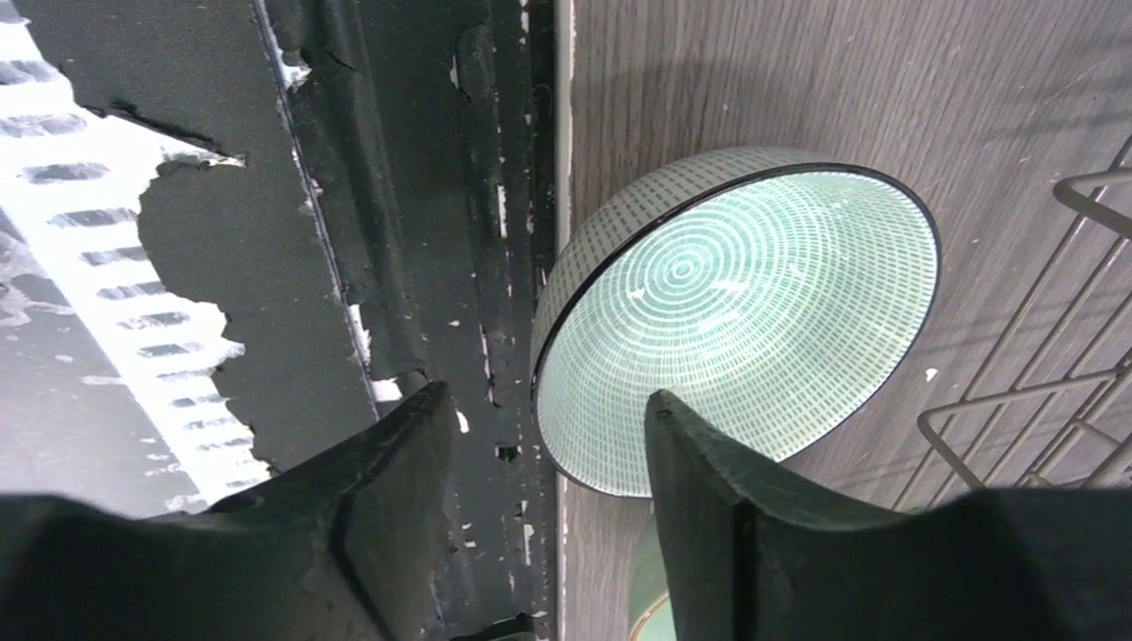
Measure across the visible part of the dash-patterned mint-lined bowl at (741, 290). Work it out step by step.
Physical size ≈ 10.4 cm
Edge pixels: (532, 364), (939, 253)
Apparent size = sqrt((939 - 532)^2 + (364 - 253)^2) = 422 px
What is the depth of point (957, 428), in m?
0.334
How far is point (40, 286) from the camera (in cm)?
14.6
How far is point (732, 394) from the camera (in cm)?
18.5
